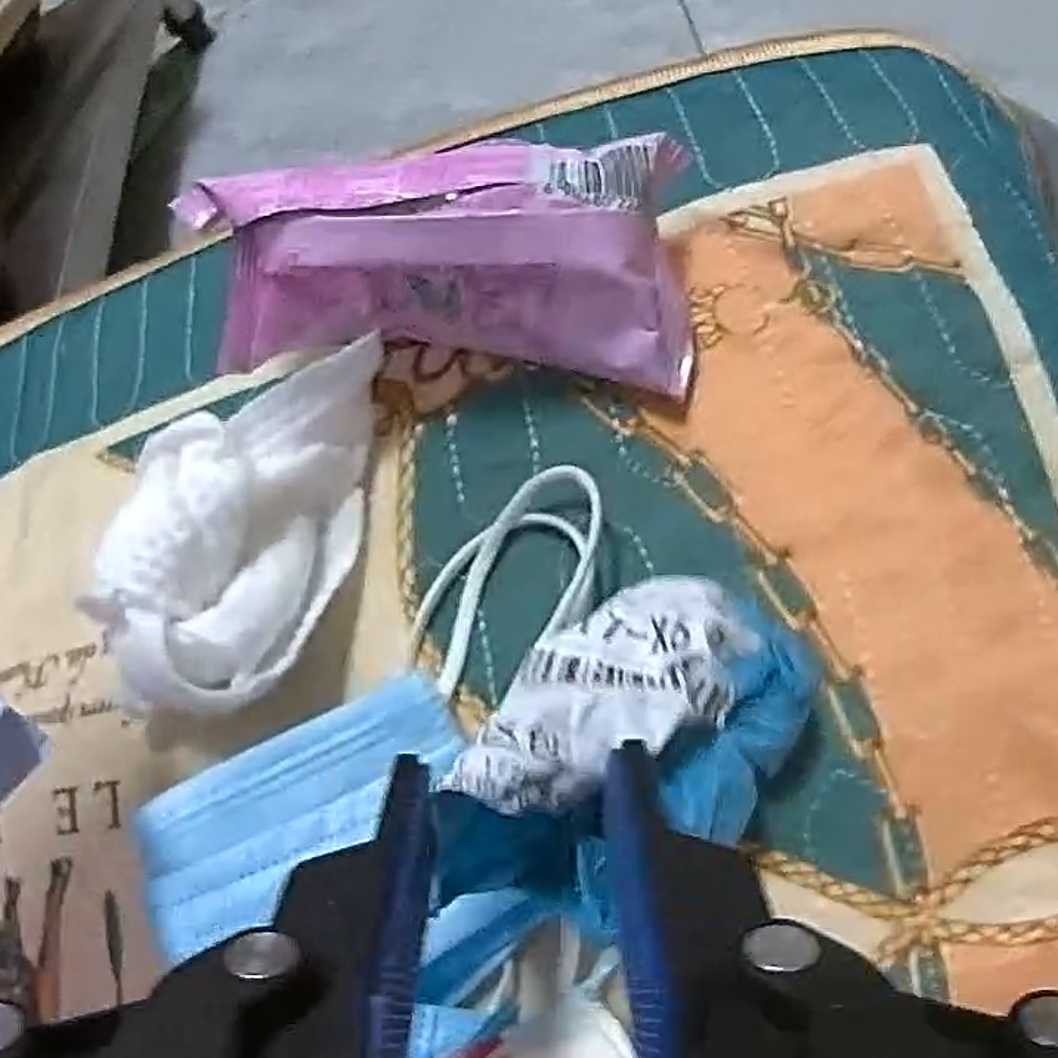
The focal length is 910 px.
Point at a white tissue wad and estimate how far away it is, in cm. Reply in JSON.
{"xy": [226, 543], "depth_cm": 18.6}
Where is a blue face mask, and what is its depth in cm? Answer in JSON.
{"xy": [259, 838], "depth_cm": 15.8}
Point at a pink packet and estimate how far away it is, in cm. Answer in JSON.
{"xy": [463, 266], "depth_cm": 18.0}
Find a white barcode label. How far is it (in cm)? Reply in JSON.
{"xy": [643, 711], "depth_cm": 13.8}
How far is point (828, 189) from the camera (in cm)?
19.3
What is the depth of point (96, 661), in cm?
22.5
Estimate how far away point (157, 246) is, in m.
0.62
